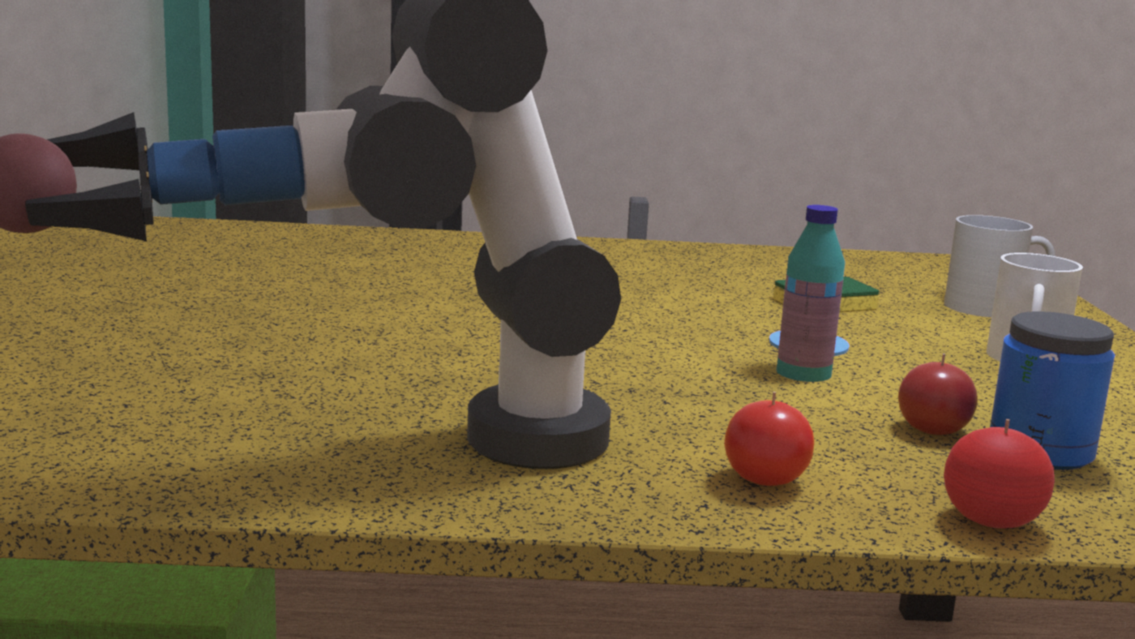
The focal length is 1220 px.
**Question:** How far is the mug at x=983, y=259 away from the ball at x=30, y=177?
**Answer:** 107.8 cm or so.

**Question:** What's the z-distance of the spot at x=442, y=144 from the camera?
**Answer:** It's 84.8 cm away.

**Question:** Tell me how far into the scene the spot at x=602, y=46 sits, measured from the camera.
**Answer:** Somewhere near 395.1 cm.

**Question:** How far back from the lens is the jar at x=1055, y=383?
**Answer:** 99.1 cm or so.

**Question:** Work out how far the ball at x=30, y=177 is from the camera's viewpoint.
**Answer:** Looks like 78.8 cm.

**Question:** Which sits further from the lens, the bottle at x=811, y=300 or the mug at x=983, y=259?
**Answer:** The mug is the farther one.

